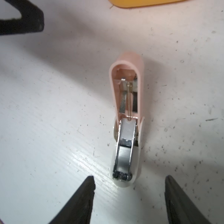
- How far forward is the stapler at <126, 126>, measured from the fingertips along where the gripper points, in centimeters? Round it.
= 4
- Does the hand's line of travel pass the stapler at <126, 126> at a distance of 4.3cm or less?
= yep
